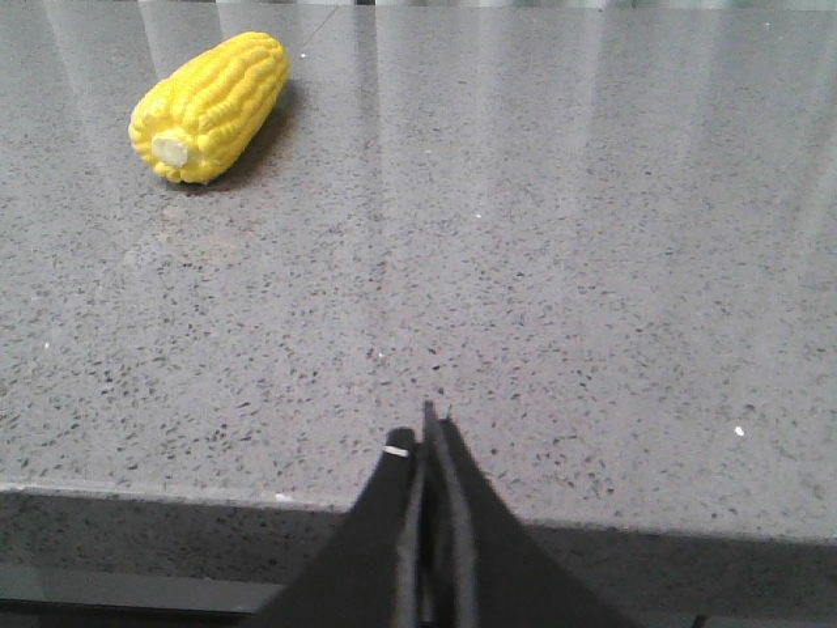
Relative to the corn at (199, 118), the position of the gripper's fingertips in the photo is lower.
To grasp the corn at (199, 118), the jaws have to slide left.
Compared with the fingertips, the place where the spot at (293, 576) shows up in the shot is lower.
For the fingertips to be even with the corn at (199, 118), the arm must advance 0.21 m.
